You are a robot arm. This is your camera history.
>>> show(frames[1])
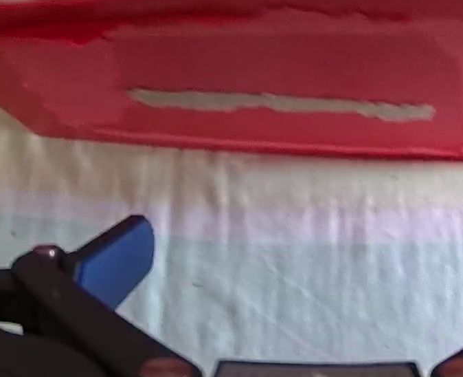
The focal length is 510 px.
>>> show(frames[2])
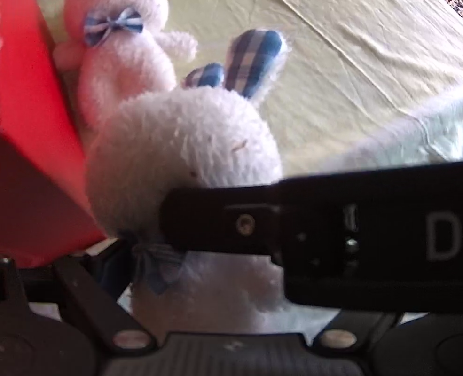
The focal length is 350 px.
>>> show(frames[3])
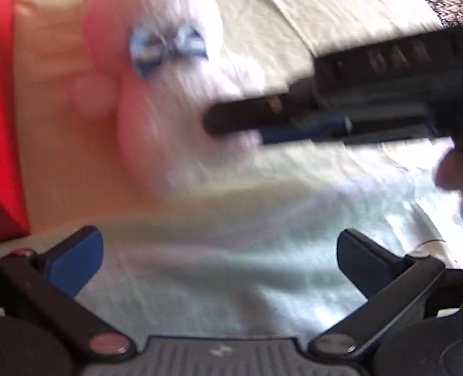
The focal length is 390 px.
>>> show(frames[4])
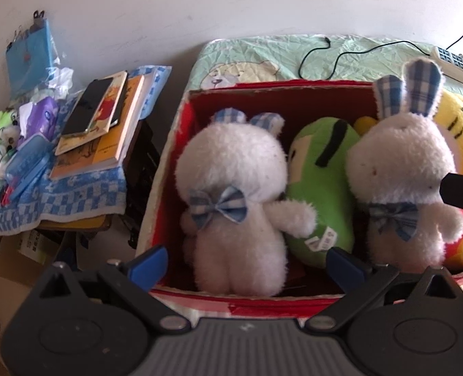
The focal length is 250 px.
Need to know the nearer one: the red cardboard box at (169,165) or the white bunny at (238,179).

The white bunny.

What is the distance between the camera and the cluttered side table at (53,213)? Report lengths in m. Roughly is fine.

0.37 meters.

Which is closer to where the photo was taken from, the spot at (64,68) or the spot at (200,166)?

The spot at (200,166).

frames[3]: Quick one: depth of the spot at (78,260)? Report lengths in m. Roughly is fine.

0.11 meters.

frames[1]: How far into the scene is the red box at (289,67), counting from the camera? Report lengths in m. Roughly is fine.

0.16 meters.

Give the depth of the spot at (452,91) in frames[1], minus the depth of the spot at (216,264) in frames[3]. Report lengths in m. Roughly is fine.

-0.04 meters.

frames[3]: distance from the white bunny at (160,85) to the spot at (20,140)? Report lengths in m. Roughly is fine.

0.09 meters.

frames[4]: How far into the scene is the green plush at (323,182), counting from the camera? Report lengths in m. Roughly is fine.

0.17 meters.

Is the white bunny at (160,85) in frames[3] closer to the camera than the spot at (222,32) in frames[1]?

No.

